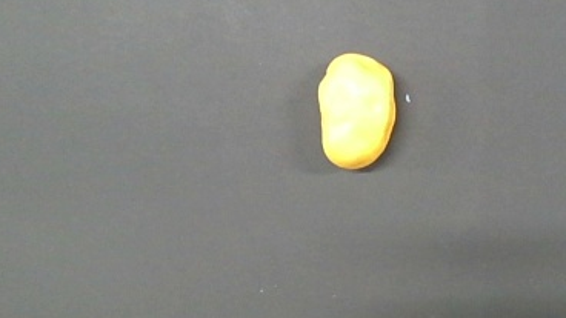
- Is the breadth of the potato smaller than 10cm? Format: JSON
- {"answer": true}
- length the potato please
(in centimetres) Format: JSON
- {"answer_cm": 9.3}
